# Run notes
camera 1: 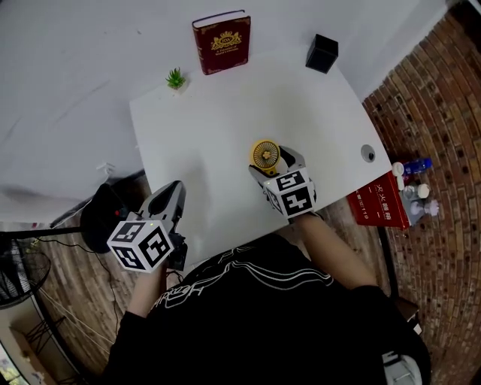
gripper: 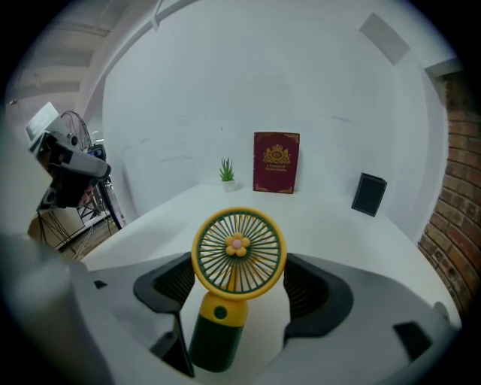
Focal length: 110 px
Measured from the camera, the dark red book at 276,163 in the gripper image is 0.383 meters away.
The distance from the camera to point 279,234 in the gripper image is 0.096 meters.
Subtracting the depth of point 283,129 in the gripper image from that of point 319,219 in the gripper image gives -0.107 meters.
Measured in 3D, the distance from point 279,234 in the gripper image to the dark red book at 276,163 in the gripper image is 0.334 meters.
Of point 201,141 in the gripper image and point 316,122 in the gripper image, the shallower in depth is point 316,122 in the gripper image.
